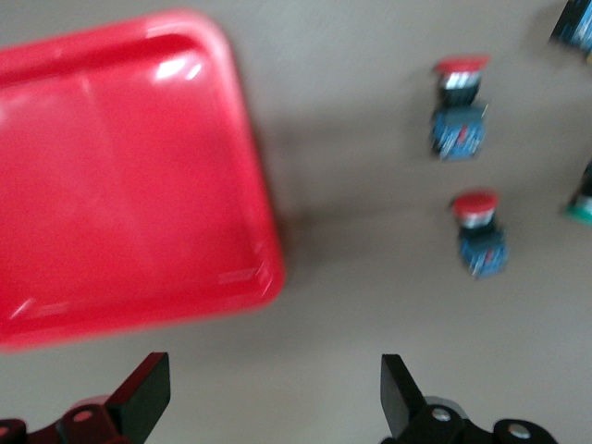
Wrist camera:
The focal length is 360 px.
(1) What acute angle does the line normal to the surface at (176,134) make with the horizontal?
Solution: 89°
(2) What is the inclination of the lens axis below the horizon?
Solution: 69°
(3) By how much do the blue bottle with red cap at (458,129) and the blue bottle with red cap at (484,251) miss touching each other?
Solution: 0.039 m
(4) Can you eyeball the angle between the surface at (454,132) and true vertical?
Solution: 89°
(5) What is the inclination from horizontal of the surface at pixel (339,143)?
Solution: 0°
